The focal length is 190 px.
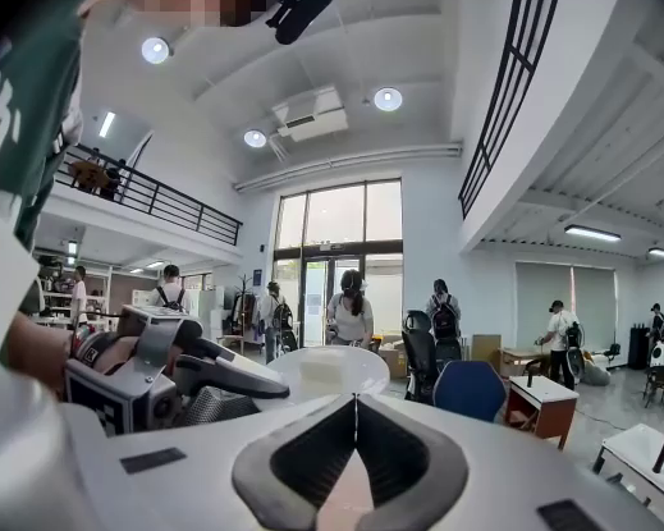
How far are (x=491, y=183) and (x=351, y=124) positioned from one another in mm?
3972

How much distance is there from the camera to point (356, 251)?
4428mm

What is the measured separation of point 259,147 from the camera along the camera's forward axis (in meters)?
5.272

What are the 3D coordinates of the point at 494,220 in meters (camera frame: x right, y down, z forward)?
(2.018, -0.652, 1.951)

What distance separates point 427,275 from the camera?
11.514ft

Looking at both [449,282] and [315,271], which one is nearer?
[449,282]

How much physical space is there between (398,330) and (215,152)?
642.4 centimetres

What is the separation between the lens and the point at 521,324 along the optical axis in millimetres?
2484

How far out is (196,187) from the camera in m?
4.357

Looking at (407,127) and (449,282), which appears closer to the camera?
(449,282)

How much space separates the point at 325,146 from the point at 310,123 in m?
1.077

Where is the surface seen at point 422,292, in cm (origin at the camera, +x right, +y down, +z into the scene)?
(177.6, 49.7, 348.0)

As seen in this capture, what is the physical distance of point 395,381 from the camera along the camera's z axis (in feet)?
7.978

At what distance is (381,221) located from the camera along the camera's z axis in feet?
14.481

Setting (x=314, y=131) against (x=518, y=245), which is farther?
(x=314, y=131)

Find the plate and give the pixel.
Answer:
(328, 370)

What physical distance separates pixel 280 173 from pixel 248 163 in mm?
1714

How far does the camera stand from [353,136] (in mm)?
4643
